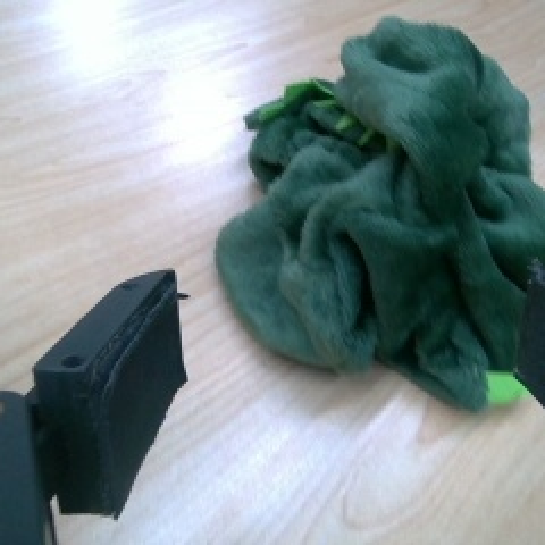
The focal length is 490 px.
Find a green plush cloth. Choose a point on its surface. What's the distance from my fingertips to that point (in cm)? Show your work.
Where the fingertips would meet: at (344, 300), depth ≈ 11.2 cm
Green plush cloth: at (391, 237), depth ≈ 15.7 cm
Forward = object depth - fingertip depth = 15.7 - 11.2 = 4.5 cm
Right of the fingertips ≈ 1.9 cm
Down from the fingertips ≈ -1.8 cm
Total distance = √(forward² + right² + down²) = √(4.5² + 1.9² + (-1.8)²) = 5.2 cm
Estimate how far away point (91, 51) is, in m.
0.34
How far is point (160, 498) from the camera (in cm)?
16.6
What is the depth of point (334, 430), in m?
0.19
